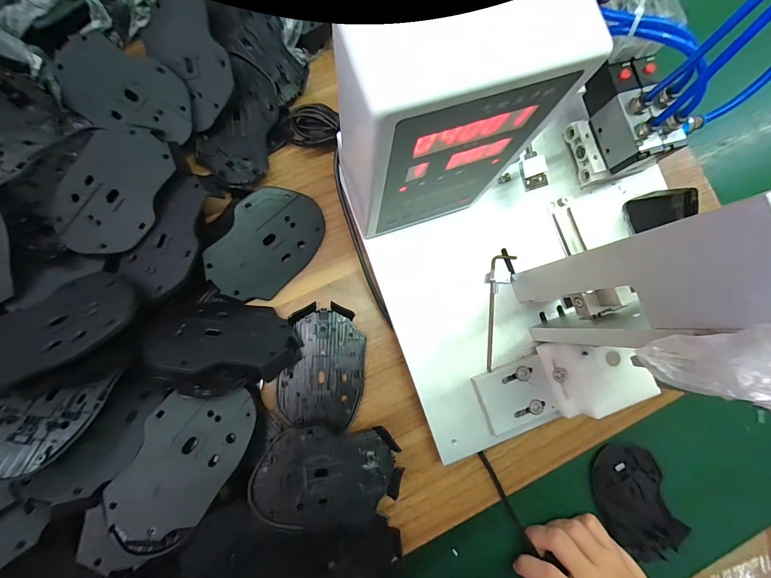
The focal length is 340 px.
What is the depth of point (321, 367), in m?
0.306
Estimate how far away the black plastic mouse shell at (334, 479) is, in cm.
29.1
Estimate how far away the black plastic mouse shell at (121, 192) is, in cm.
28.6
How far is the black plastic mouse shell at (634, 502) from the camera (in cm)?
34.6
